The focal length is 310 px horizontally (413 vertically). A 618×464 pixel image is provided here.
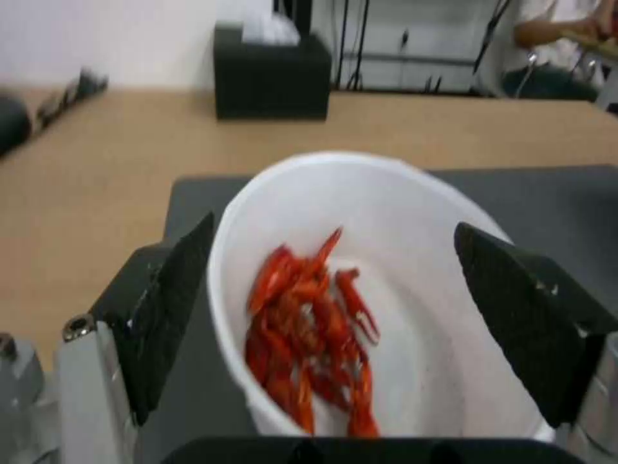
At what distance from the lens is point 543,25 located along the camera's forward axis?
65.17 inches

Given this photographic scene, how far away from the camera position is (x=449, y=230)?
0.908 feet

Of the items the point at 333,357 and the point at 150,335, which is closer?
the point at 150,335

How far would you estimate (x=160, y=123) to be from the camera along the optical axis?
52.8 cm

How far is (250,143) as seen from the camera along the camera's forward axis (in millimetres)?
509

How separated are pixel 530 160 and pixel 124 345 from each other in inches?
26.81

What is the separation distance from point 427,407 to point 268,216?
17.9 cm

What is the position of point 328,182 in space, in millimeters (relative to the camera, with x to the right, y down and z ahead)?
(20, -38, 310)

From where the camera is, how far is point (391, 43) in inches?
116.46

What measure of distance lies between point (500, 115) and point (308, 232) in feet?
2.020

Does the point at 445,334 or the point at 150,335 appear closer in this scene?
the point at 150,335

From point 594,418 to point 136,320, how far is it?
0.106 metres

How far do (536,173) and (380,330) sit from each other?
1.425 ft

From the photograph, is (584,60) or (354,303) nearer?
(354,303)

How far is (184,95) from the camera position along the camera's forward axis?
0.607m

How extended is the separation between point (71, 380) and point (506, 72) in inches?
93.08

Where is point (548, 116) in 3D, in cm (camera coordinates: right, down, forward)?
(57.1, -20.7, 73.9)

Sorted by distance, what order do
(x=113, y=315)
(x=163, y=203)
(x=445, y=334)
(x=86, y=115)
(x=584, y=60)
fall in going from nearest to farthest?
1. (x=113, y=315)
2. (x=445, y=334)
3. (x=163, y=203)
4. (x=86, y=115)
5. (x=584, y=60)

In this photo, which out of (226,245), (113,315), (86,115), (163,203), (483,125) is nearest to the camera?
(113,315)

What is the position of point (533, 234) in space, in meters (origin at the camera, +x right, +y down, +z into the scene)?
(0.308, 0.001, 0.426)

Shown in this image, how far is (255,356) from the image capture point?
9.76 inches

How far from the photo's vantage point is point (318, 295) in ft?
0.884

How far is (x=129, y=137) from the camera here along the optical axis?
487mm
